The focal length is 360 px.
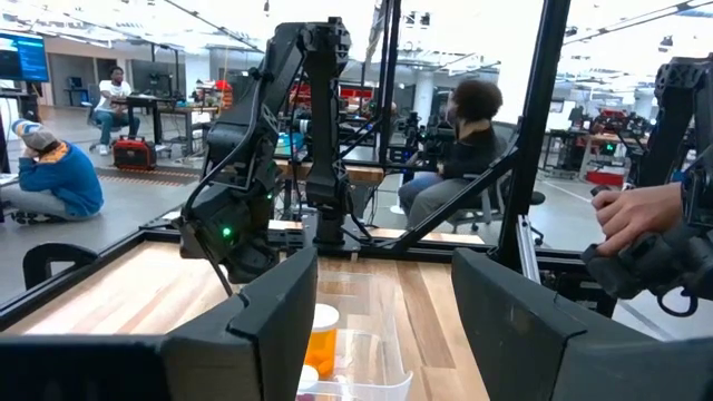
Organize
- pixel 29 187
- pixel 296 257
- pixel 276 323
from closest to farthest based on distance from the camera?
1. pixel 276 323
2. pixel 296 257
3. pixel 29 187

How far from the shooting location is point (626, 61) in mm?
4396

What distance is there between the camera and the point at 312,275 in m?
0.10

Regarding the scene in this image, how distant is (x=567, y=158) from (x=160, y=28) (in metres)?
5.54

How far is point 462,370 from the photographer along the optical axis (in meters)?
0.44

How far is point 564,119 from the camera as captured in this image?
468.6 centimetres

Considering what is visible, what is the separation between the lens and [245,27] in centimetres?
443.2

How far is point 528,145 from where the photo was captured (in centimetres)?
68.5

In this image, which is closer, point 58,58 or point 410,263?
point 410,263

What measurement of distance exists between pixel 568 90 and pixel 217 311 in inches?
217.13

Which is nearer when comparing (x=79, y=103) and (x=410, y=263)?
(x=410, y=263)

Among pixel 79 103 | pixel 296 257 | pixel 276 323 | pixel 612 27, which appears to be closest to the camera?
pixel 276 323

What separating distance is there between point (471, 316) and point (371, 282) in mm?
565

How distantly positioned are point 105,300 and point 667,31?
19.170 feet

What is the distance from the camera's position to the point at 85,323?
0.47m

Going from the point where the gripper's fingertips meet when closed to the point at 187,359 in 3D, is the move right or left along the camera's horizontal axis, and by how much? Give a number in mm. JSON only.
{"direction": "left", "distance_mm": 29}

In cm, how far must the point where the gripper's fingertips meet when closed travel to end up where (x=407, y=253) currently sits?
65.2

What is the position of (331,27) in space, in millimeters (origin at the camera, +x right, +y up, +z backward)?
(-39, 251, -512)

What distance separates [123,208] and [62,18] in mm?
2874

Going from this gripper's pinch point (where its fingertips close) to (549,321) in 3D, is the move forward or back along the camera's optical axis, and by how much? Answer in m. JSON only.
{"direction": "back", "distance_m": 0.045}

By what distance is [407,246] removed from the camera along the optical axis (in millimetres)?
754

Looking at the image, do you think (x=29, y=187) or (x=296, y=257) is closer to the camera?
(x=296, y=257)

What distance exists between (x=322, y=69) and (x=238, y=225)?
0.26 m

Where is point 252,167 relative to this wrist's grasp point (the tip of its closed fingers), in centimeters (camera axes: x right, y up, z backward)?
(-13.7, 6.2, -32.0)

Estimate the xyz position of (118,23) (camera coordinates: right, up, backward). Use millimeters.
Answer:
(-2974, 2223, -4415)

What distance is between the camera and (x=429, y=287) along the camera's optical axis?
0.64 m

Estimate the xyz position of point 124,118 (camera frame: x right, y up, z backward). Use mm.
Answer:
(-3074, 1111, -4681)
